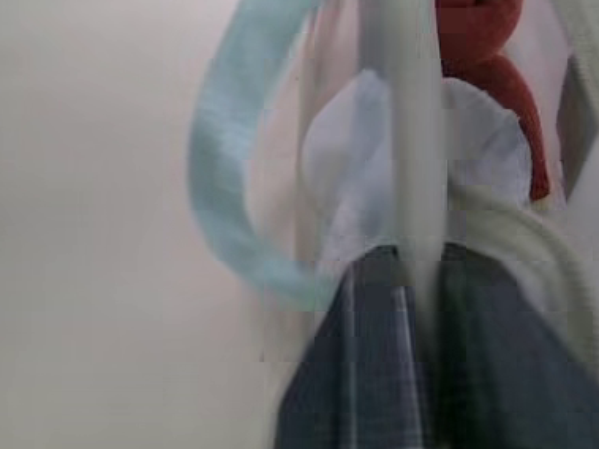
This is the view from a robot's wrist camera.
est. distance the spot at pixel 495,309 to the spot at pixel 546,299 (millimetres)	24
Distance (the spot at pixel 501,310, the spot at pixel 418,310) (millimetres)	13
real distance the spot at pixel 419,212 to the spot at pixel 506,291 (millimetres)	18
